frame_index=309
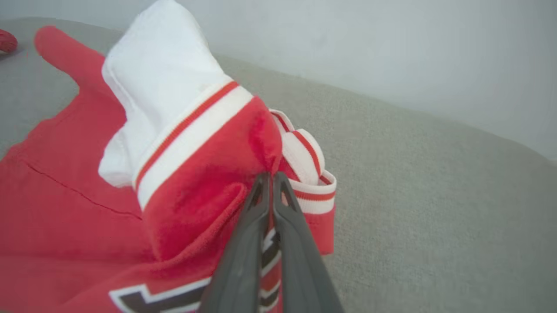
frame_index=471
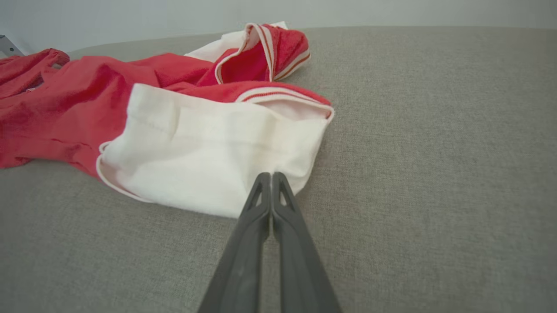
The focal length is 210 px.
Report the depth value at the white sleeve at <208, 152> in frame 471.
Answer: 4.5 inches
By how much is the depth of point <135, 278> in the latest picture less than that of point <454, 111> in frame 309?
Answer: 12.2 inches
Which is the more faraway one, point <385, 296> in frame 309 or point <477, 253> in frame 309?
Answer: Point <477, 253> in frame 309
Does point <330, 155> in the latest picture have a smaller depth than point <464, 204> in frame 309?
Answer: Yes
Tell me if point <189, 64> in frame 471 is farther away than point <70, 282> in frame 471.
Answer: Yes
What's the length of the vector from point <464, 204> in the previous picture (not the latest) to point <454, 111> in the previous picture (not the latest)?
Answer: 12.9 inches
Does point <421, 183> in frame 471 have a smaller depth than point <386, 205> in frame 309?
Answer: Yes
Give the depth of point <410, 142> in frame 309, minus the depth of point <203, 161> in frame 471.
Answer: 5.7 inches
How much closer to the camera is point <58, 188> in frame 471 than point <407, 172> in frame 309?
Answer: 1.9 inches
